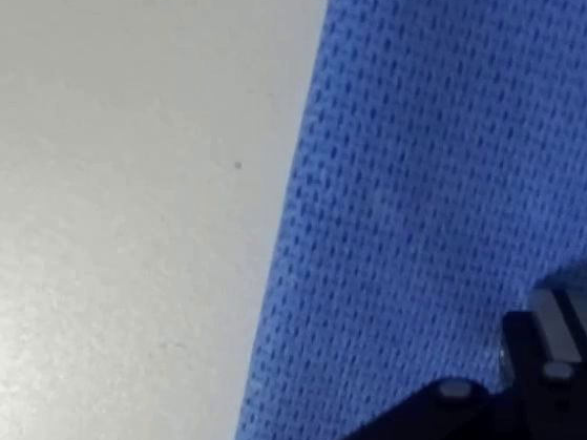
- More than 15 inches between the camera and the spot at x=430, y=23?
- no
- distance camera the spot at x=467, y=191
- roughly 6.5 inches
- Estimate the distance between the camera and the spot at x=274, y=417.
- roughly 7.4 inches
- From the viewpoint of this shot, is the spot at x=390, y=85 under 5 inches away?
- no
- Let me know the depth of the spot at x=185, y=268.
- roughly 7.5 inches
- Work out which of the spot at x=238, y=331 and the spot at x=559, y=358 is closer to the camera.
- the spot at x=559, y=358
